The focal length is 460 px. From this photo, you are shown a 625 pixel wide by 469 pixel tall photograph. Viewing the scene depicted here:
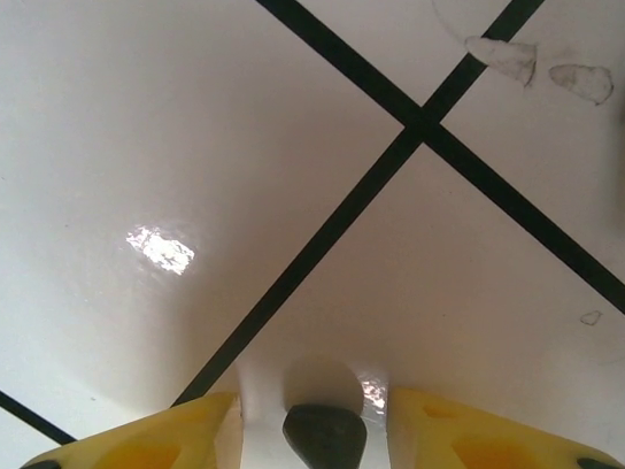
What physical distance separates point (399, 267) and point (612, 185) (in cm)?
3.8

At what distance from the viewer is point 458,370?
0.292 ft

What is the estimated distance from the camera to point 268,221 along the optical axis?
0.270 feet

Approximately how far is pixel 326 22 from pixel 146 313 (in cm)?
6.3

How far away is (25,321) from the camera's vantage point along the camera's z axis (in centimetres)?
9.1

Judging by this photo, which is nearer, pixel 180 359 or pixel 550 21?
pixel 550 21

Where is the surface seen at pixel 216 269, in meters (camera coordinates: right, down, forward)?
(-0.018, 0.007, 0.085)

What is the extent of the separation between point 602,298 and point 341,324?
0.158 feet

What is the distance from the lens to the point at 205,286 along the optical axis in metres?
0.09

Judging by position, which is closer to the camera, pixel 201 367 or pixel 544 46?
pixel 544 46

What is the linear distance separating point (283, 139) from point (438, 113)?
2.6 cm

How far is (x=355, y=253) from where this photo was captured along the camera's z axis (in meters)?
0.08

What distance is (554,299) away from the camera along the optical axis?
0.08 metres

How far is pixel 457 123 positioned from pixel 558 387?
0.06m

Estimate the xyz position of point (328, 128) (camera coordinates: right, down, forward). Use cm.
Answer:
(0.3, -1.8, 7.7)

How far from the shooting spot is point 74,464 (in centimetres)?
6.2

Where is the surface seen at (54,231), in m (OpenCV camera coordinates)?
(-0.049, -0.001, 0.085)

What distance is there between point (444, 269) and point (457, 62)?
1.39 inches

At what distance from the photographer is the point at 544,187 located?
0.08m

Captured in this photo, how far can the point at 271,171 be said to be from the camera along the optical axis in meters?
0.08
